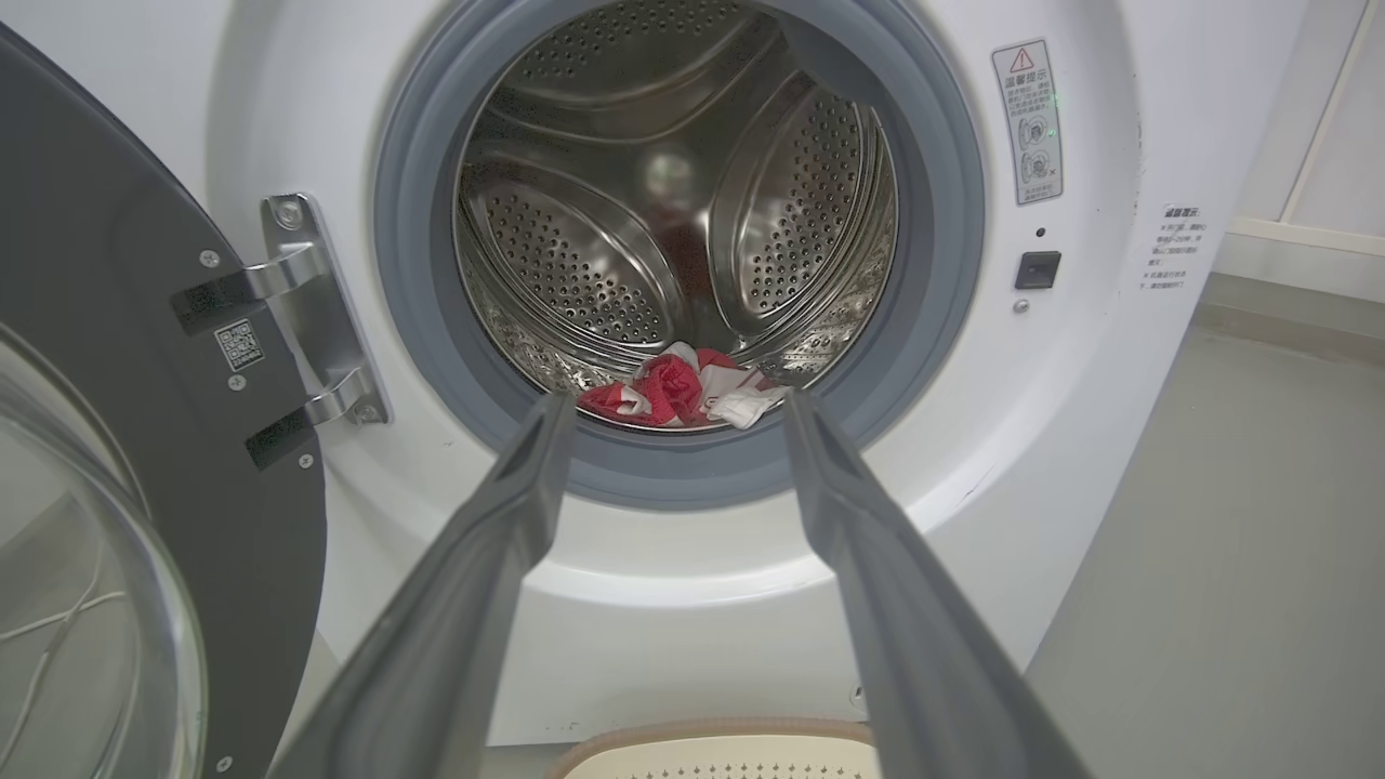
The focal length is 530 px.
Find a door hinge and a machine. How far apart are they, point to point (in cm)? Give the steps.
Door hinge: at (295, 282), depth ≈ 27.3 cm
Machine: at (406, 207), depth ≈ 28.2 cm
Offset across the image ≈ 6.9 cm
Depth offset = 28.2 − 27.3 = 0.9 cm
Total distance = √(offset across the image² + depth offset²) = √(6.9² + 0.9²) = 7.0 cm
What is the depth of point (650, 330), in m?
0.758
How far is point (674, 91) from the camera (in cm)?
60.2
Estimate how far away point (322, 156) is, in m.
0.268
